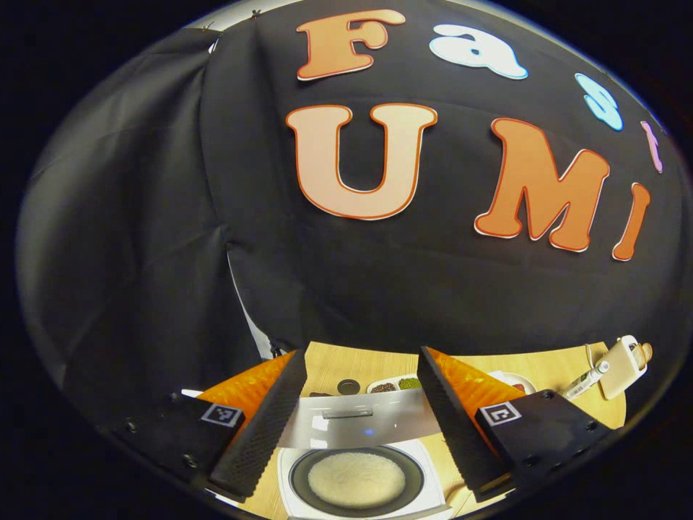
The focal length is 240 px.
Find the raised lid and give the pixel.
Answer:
(359, 426)

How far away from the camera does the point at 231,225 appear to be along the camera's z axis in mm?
646

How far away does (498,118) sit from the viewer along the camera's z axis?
0.996ft

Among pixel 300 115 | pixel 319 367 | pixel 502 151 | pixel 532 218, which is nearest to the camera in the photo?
pixel 502 151

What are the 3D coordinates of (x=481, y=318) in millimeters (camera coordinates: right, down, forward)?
(390, 192, 566)

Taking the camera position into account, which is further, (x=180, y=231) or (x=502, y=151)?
(x=180, y=231)

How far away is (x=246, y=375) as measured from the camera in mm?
109

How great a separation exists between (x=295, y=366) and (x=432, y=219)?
446mm

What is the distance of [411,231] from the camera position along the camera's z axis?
1.659 feet

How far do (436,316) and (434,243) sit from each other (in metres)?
0.260

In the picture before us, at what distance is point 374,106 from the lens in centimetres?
37.5

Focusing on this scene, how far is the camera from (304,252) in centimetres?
64.9

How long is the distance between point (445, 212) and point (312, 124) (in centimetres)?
37.3

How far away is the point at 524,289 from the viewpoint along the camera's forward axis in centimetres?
48.1

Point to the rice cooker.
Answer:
[359, 480]

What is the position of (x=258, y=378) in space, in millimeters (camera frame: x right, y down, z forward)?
(-51, 75, 108)

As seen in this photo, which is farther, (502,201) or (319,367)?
(319,367)

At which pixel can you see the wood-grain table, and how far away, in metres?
[345, 361], 0.570 metres

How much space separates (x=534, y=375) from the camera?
0.419 m

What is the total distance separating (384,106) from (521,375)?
0.849 m
